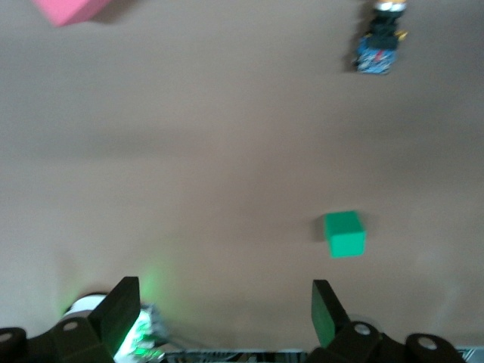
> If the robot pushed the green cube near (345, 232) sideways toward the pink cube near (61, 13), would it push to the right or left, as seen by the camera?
Left
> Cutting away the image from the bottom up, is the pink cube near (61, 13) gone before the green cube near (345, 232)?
No
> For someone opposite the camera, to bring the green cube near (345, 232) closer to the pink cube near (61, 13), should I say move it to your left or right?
Right
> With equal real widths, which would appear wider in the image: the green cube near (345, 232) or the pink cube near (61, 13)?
The pink cube
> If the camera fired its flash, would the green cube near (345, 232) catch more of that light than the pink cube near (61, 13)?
No
